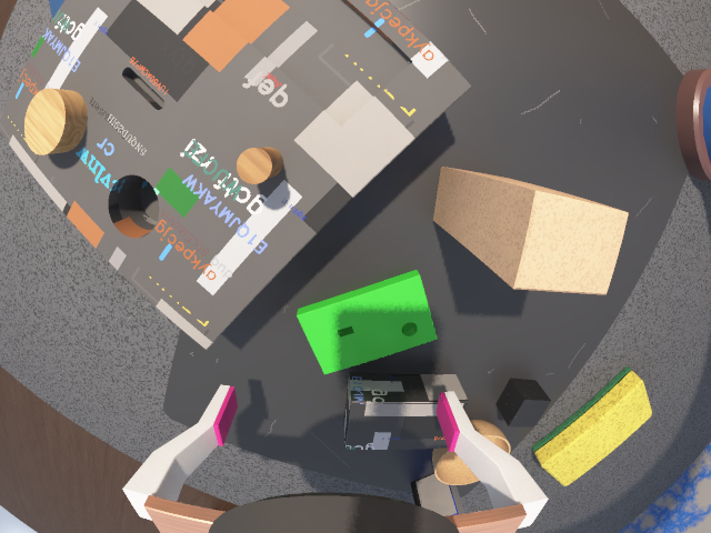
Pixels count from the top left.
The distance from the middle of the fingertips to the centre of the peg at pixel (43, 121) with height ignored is 18.4 centimetres.
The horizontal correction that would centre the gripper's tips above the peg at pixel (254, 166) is 11.4 centimetres.
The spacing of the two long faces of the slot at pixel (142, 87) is 0.5 centimetres.
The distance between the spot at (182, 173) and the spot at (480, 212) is 11.2 centimetres.
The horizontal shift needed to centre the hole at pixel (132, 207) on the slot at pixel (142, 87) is 4.9 centimetres.
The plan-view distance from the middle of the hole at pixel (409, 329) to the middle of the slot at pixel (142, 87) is 17.1 centimetres.
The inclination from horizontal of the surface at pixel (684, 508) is 90°.
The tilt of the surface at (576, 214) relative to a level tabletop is 0°.
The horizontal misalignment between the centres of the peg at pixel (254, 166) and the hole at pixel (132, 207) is 6.2 centimetres.
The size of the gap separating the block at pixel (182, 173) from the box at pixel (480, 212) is 2.5 centimetres.
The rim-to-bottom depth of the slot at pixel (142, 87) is 0.8 centimetres.
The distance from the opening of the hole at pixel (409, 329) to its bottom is 0.7 centimetres.
